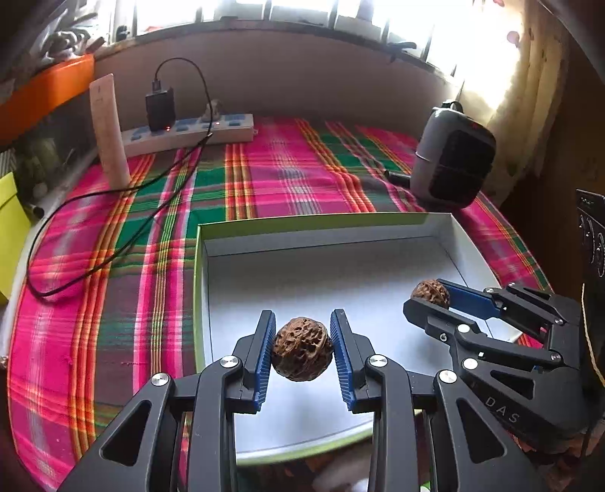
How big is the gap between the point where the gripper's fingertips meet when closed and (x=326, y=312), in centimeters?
3.4

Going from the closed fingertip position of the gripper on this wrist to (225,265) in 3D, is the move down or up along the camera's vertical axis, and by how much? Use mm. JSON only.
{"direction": "up", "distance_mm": 29}

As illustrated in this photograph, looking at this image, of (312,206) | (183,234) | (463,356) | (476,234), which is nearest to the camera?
(463,356)

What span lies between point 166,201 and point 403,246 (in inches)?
9.57

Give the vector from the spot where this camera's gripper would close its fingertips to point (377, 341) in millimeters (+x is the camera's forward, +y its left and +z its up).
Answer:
(20, -53, -24)

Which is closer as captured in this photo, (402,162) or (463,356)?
(463,356)

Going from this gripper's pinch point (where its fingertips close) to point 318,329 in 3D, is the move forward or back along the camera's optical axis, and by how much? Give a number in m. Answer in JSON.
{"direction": "back", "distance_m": 0.027}

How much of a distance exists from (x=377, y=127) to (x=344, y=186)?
14.77 inches

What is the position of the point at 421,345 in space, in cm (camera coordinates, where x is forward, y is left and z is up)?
(15.0, -8.9, -6.6)

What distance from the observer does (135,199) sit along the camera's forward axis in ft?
0.683

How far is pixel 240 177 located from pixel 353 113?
38.3 cm

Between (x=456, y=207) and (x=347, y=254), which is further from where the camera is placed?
(x=456, y=207)

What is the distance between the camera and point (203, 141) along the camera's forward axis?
0.880 feet

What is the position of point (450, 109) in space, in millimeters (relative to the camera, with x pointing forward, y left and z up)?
(192, -174, 174)

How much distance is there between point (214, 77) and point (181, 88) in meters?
0.071

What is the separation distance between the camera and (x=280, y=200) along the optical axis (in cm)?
23.0

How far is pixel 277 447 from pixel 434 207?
314 millimetres

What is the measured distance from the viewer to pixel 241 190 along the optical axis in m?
0.233

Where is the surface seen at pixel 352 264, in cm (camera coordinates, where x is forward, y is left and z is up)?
(19.0, -4.1, -0.6)

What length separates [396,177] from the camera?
296mm

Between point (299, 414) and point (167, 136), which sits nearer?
point (299, 414)

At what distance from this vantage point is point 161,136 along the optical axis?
0.267m

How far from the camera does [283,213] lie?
219 millimetres

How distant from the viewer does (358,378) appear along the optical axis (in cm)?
7.0

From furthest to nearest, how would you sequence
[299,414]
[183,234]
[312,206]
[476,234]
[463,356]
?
[476,234] → [312,206] → [183,234] → [299,414] → [463,356]

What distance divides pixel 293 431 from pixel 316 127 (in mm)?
454

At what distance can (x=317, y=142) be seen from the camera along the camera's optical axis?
0.346 meters
